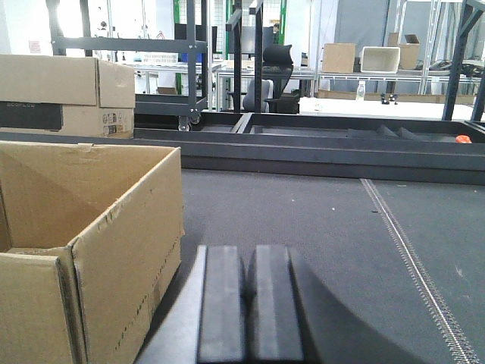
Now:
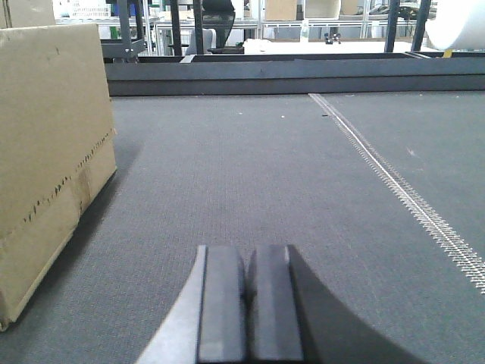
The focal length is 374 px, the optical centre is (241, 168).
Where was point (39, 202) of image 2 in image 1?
[126, 328]
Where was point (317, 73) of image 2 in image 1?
[370, 161]
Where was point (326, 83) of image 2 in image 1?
[379, 171]
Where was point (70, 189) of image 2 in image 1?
[147, 302]
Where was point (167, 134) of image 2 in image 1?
[225, 222]
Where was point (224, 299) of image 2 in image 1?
moved
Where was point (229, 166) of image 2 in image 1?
hidden
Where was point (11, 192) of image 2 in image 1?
[110, 328]
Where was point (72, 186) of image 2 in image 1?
[148, 300]
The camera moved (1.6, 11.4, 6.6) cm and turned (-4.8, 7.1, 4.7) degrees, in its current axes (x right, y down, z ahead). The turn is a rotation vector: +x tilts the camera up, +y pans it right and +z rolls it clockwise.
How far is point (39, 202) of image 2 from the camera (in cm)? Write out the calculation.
Match in image 1: (126, 328)
Lens distortion: small
Corrected for the turn = (126, 328) rotated by (4.8, -7.1, -4.7) degrees = (91, 309)
Parallax in y = 309 - 202 = 107 px
Pixels from centre = 309 - 168 = 141 px
Depth = (focal length * move down - pixels from centre * move ahead) / parallax = (374 * 11.4 - 141 * 6.6) / 107 = (4263.6 - 930.6) / 107 = 3333 / 107 = 31.1 cm
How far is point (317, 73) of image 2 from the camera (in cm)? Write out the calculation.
Match in image 1: (370, 161)
Lens distortion: small
Corrected for the turn = (370, 161) rotated by (4.8, -7.1, -4.7) degrees = (318, 122)
Parallax in y = 122 - 73 = 49 px
Pixels from centre = 122 - 168 = -46 px
Depth = (focal length * move down - pixels from centre * move ahead) / parallax = (374 * 11.4 - (-46) * 6.6) / 49 = (4263.6 - (-303.6)) / 49 = 4567.2 / 49 = 93.2 cm
